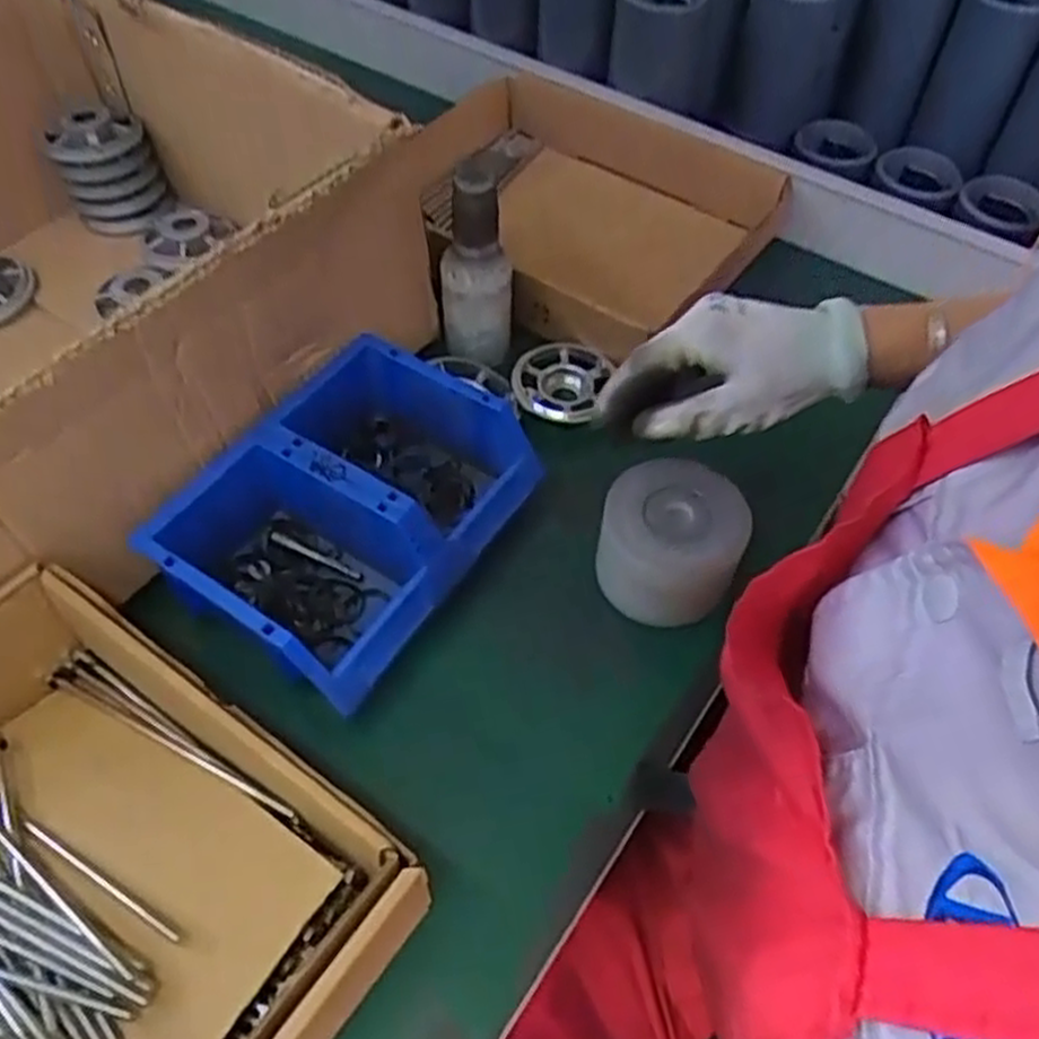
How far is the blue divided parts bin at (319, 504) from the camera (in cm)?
54.9
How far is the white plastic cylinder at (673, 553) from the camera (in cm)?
54.8
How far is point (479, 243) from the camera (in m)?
0.584
